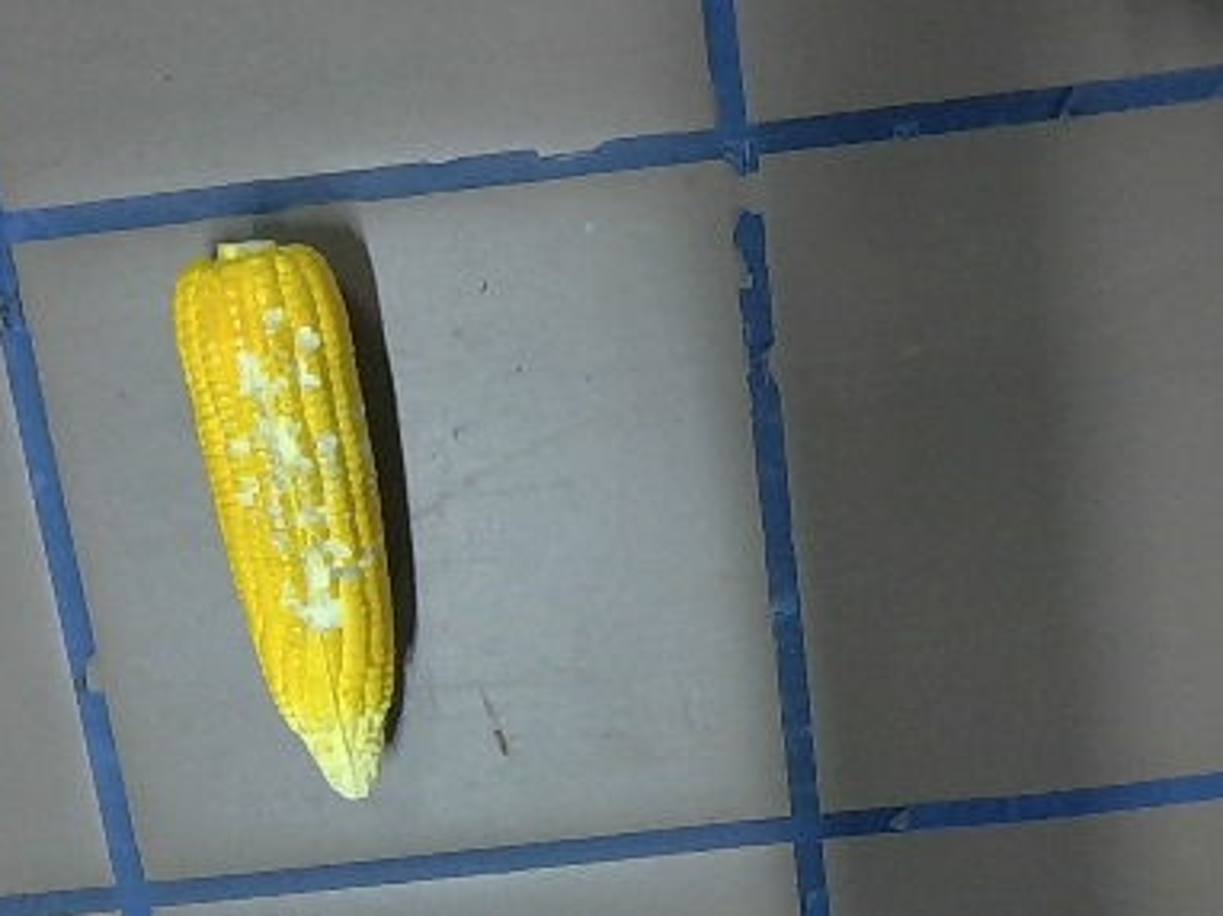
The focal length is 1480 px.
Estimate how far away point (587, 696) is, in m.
0.507
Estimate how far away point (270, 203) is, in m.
0.468
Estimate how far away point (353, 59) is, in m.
0.457
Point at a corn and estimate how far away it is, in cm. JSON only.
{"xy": [264, 341], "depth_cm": 43.1}
